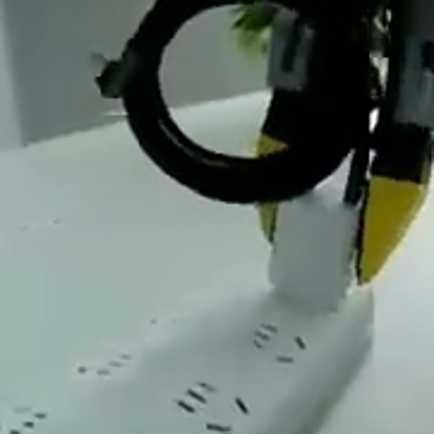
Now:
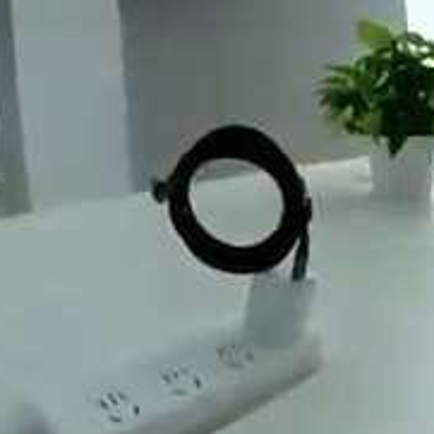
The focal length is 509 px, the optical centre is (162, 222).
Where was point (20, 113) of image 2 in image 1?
out of view
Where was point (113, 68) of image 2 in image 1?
out of view
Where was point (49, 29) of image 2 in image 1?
out of view
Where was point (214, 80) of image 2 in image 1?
[99, 29]
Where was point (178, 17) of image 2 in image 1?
out of view
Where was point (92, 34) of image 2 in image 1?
out of view
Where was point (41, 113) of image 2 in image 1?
out of view
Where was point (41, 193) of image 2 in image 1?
out of view
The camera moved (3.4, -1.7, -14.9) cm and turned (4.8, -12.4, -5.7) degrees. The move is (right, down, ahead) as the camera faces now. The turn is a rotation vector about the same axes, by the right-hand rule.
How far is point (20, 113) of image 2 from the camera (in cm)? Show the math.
In image 1: out of view, so can't triangulate
Depth by eye ≈ 302.4 cm
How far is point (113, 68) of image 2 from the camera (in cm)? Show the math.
In image 1: out of view, so can't triangulate
Depth by eye ≈ 334.7 cm
